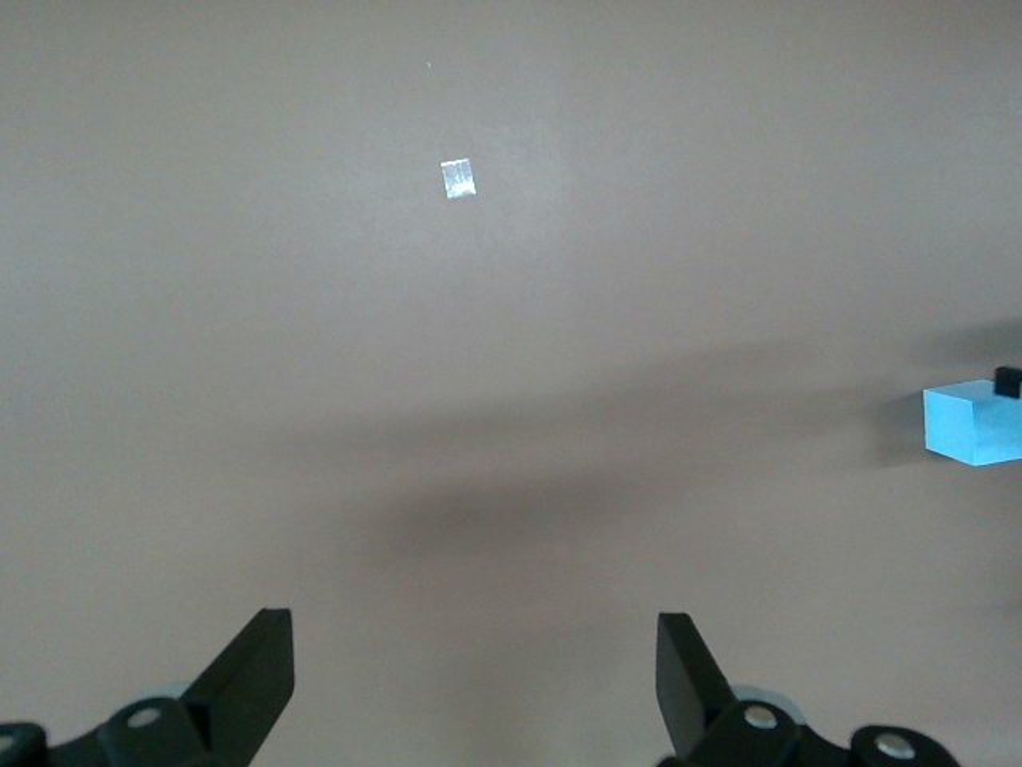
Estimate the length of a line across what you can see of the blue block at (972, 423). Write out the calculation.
Real size ≈ 7.7 cm
Opposite edges: (972, 382), (972, 464)
Size in pixels = 464 - 382 = 82 px
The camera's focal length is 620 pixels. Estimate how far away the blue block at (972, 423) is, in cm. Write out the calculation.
Distance from the camera = focal length × real size / size in pixels = 620 × 7.7 / 82 = 58.2 cm
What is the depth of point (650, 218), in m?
0.533
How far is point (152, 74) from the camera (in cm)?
48.9
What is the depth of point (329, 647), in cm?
59.5
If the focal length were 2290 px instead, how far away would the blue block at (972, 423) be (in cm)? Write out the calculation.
Distance from the camera = focal length × real size / size in pixels = 2290 × 7.7 / 82 = 215.0 cm
